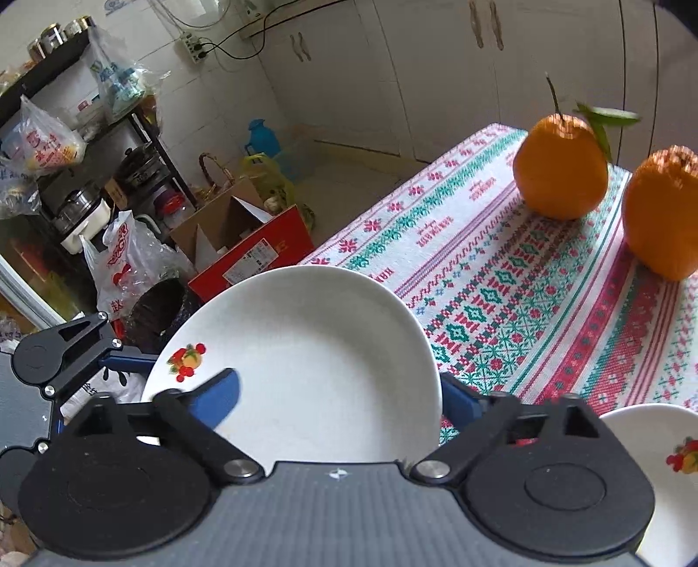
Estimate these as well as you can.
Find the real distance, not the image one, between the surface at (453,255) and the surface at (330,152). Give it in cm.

149.1cm

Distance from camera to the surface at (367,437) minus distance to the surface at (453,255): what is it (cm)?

-8.2cm

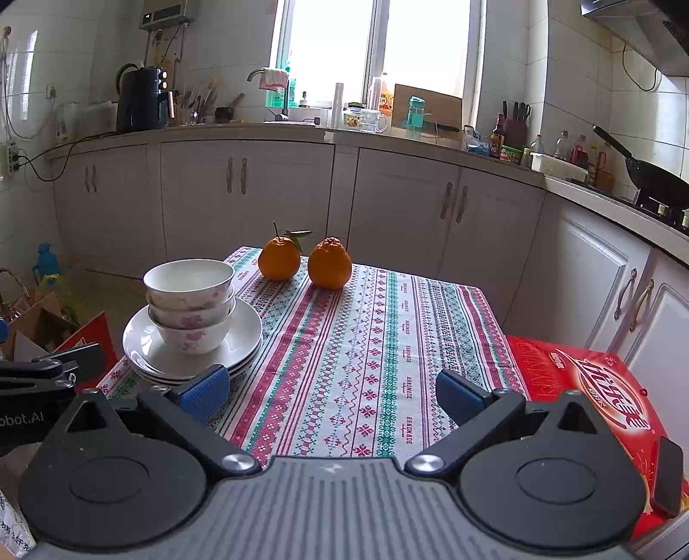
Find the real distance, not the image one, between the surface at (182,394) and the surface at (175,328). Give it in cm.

25.3cm

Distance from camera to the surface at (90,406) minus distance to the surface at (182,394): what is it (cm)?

-3.0cm

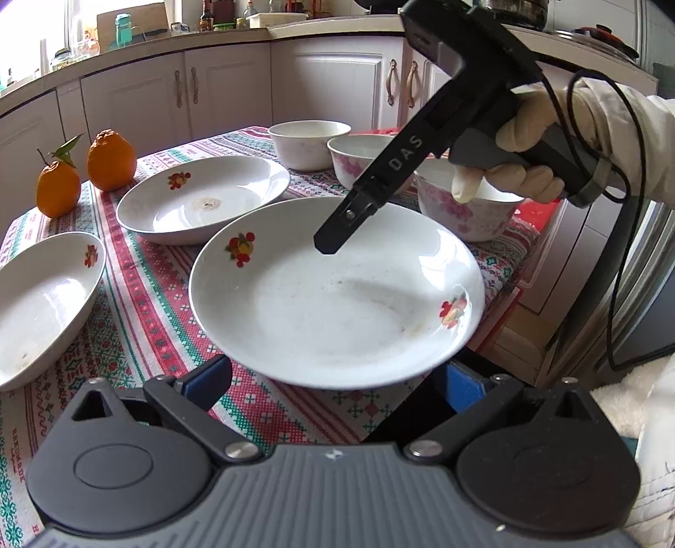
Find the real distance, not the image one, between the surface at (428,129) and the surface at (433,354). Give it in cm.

10.8cm

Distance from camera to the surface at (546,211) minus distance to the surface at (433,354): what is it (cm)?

24.6cm

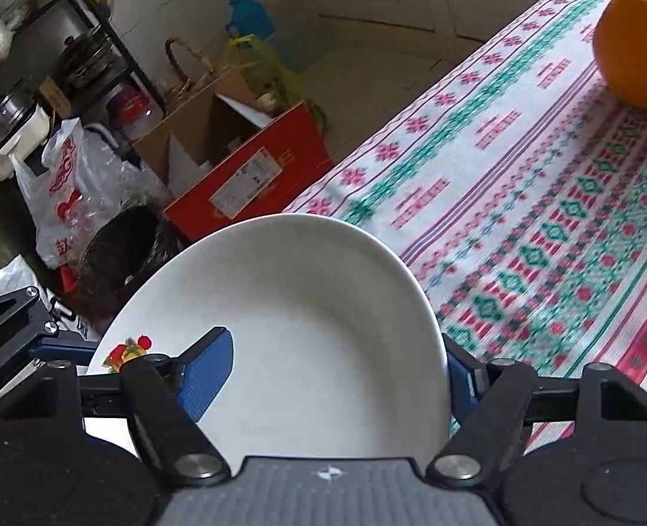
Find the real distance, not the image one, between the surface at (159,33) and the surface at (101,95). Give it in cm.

38.8cm

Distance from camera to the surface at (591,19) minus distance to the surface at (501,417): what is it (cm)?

18.9cm

